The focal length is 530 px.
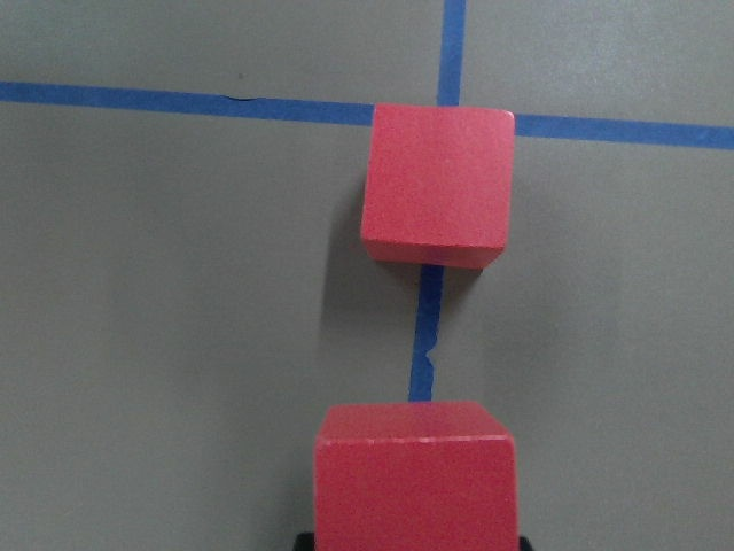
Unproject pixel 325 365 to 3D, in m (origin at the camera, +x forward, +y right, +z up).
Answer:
(0.230, -0.018, -0.040)

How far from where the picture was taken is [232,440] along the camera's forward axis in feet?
0.75

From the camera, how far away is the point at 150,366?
0.776ft

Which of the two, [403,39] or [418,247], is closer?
[418,247]

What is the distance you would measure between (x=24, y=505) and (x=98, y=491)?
35 mm

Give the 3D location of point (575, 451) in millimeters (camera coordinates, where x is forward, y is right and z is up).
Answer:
(217, 85, -73)

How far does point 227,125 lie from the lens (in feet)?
0.81

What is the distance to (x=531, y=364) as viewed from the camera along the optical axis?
0.728 feet

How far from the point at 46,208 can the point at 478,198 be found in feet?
0.66

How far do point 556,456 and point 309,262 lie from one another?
0.13m

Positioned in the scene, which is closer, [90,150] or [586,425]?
[586,425]

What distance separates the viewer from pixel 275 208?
23.9 cm

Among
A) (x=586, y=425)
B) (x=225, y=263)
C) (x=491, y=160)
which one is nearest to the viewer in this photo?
(x=491, y=160)

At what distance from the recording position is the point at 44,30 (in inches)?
10.23

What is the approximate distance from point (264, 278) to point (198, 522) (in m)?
0.11

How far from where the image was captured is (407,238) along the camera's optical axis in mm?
185

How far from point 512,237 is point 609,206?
0.04 m

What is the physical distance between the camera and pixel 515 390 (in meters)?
0.22

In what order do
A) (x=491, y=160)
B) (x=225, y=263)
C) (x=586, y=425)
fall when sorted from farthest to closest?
1. (x=225, y=263)
2. (x=586, y=425)
3. (x=491, y=160)

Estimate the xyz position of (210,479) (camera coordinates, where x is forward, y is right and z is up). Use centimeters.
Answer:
(22.9, -6.8, -8.9)

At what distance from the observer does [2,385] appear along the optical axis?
24.2 cm

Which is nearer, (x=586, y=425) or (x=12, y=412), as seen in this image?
(x=586, y=425)

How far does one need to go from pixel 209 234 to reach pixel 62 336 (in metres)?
0.08
